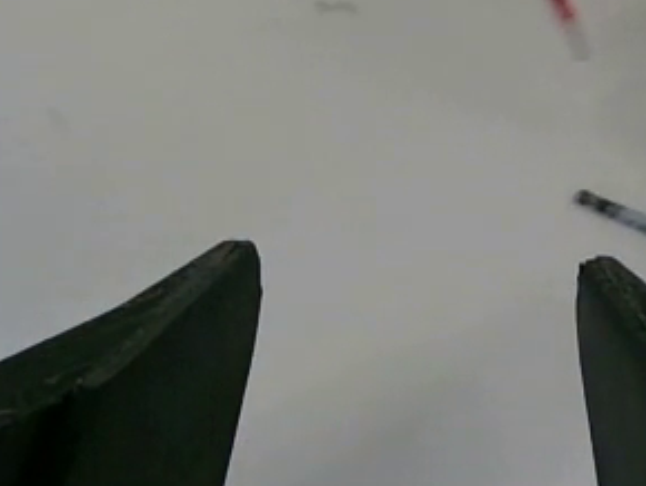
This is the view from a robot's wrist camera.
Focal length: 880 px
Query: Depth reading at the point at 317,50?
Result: 20.4 inches
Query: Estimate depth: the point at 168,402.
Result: 4.2 inches
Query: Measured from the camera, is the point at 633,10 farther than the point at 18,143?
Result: yes
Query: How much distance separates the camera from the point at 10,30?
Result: 18.8 inches
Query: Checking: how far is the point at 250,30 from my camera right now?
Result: 20.2 inches
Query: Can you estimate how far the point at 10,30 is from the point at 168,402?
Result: 16.5 inches
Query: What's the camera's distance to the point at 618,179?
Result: 21.2 inches
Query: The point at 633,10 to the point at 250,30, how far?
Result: 10.9 inches
